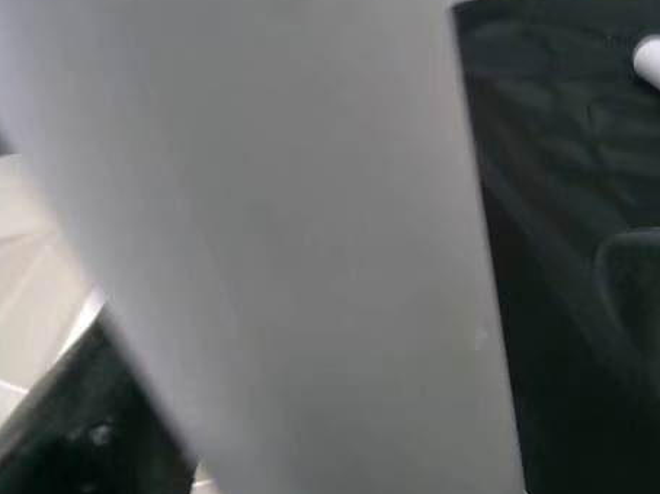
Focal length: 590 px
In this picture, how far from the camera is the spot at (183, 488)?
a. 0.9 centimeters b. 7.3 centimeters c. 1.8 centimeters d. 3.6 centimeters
b
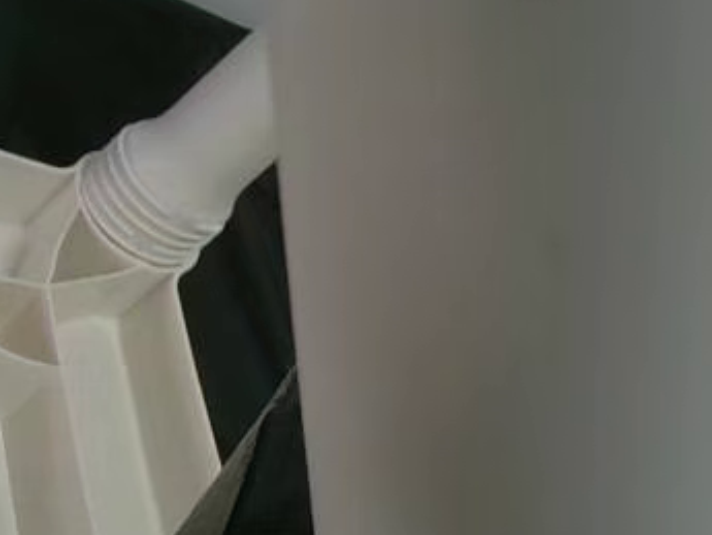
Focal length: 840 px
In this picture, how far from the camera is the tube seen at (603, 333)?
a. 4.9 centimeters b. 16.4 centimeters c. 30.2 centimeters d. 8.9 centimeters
a
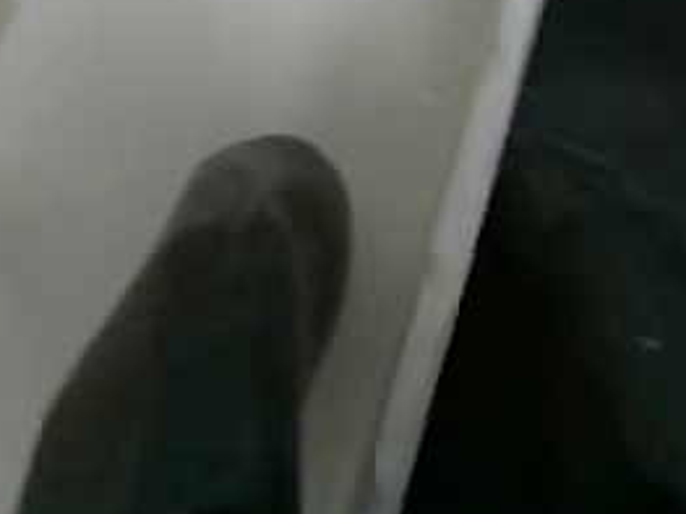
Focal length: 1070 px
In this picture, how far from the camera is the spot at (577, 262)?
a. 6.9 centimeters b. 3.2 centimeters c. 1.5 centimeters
a
